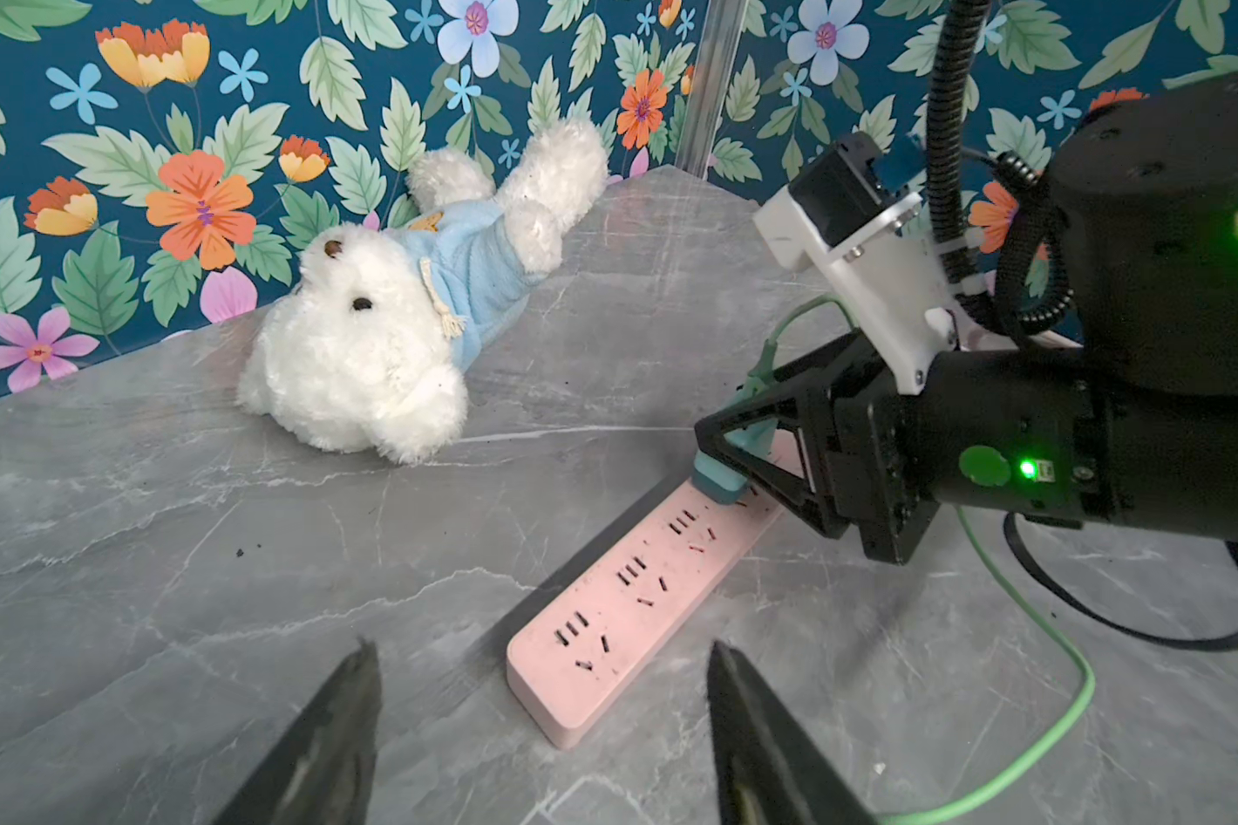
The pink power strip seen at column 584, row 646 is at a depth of 260 mm.
